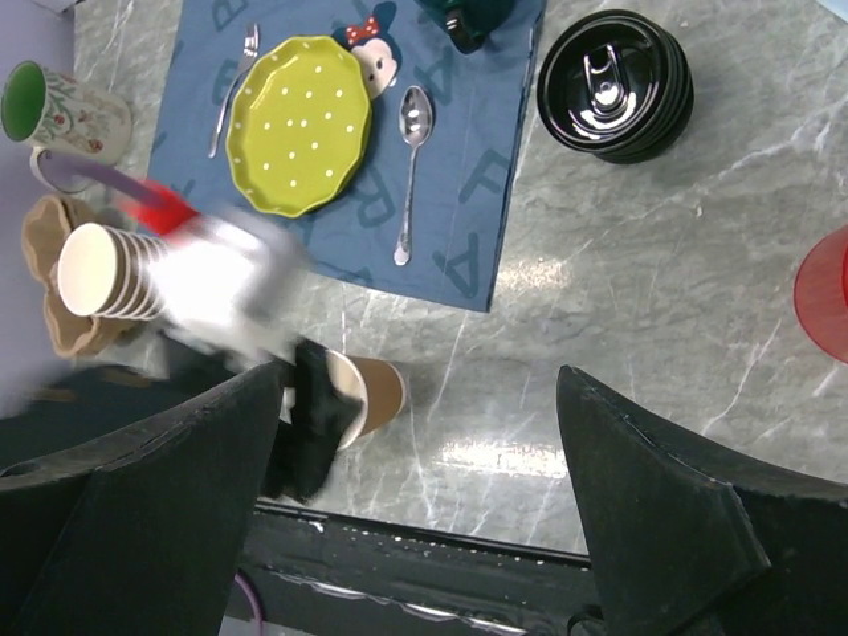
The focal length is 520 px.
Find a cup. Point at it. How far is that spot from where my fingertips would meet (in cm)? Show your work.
Where the fingertips would meet: pixel (415, 380), depth ~ 14.9 cm
Cup: pixel (51, 111), depth ~ 63.1 cm
Forward = object depth - fingertip depth = 63.1 - 14.9 = 48.2 cm
Right of the fingertips ~ -46.3 cm
Down from the fingertips ~ -26.7 cm
Total distance = sqrt(forward**2 + right**2 + down**2) = sqrt(48.2**2 + (-46.3)**2 + (-26.7)**2) = 72.0 cm
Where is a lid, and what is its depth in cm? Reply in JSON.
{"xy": [604, 72], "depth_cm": 35.9}
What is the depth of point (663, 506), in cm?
8.2
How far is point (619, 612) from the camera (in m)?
0.102
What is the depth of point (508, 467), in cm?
46.7
